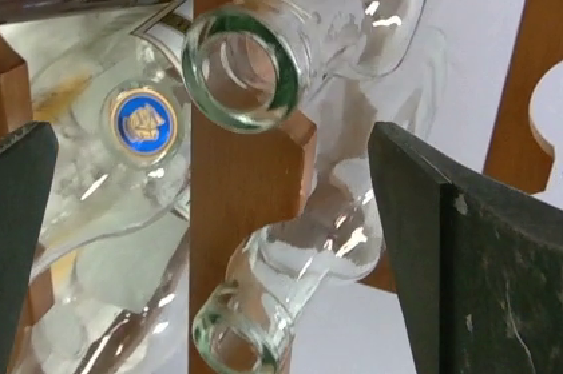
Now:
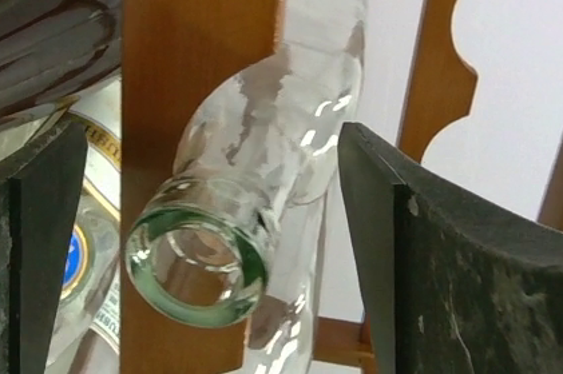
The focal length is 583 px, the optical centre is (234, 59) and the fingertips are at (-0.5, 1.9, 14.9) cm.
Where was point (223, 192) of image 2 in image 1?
[270, 9]
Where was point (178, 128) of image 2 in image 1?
out of view
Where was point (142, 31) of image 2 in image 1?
out of view
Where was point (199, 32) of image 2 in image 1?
out of view
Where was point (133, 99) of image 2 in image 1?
out of view
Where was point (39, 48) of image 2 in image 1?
out of view
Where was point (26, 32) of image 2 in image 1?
out of view
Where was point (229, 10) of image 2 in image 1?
out of view
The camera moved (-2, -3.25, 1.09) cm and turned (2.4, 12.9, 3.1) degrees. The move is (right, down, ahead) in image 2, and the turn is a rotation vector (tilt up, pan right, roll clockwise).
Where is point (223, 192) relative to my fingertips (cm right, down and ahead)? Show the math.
Same point in image 1: (270, 9)
Lens distortion: small
Corrected for the turn = (270, 9) rotated by (-2.4, -12.9, -3.1) degrees = (136, 35)
Disparity in y = 35 − 192 = -157 px
Pixels from centre = 35 − 59 = -24 px
Depth = (focal length × move down − pixels from centre × move ahead) / disparity = (583 × (-3.25) − (-24) × 1.09) / (-157) = (-1894.75 − (-26.16)) / (-157) = -1868.59 / (-157) = 11.9 cm
Right of the camera = (x − centre x) × depth / focal length = (223 − 234) × 11.9 / 583 = -0.2 cm
Down from the camera = (y − centre y) × depth / focal length = (192 − 59) × 11.9 / 583 = 2.7 cm
Offset = (right, down, depth) − fingertips = (-0.2, 2.7, 11.9) − (-0.5, 1.9, 14.9) = (0.3, 0.8, -3.0) cm
Between the fingers? no
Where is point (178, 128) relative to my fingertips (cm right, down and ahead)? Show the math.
Same point in image 1: out of view, so can't triangulate
Depth by eye ≈ 14.3 cm
Right of the camera = (x − centre x) × depth / focal length = (178 − 234) × 14.3 / 583 = -1.4 cm
Down from the camera = (y − centre y) × depth / focal length = (128 − 59) × 14.3 / 583 = 1.7 cm
Offset = (right, down, depth) − fingertips = (-1.4, 1.7, 14.3) − (-0.5, 1.9, 14.9) = (-0.9, -0.2, -0.6) cm
Between the fingers? yes
